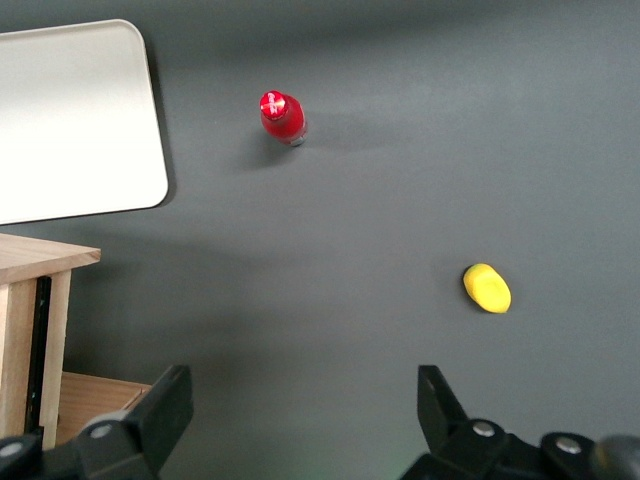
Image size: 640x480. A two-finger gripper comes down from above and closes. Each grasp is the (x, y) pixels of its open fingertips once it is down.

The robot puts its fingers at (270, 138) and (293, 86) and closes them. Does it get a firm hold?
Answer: Yes

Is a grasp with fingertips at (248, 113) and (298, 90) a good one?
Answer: Yes

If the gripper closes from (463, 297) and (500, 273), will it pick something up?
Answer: Yes

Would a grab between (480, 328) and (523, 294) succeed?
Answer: No

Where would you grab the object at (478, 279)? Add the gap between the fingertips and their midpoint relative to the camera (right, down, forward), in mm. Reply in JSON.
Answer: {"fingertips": [[466, 301], [501, 272]], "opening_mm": 71, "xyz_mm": [251, 74, 605]}

